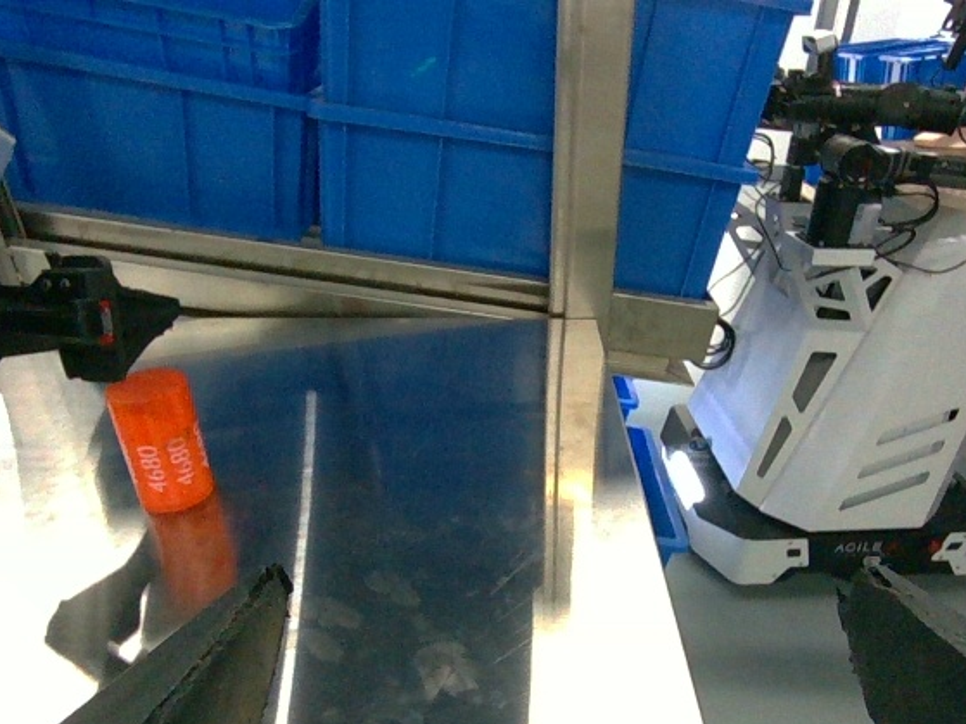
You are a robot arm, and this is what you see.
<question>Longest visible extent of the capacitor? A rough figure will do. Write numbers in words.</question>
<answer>Nine centimetres.</answer>
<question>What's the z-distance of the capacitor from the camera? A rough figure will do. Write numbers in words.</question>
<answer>Forty-three centimetres.</answer>
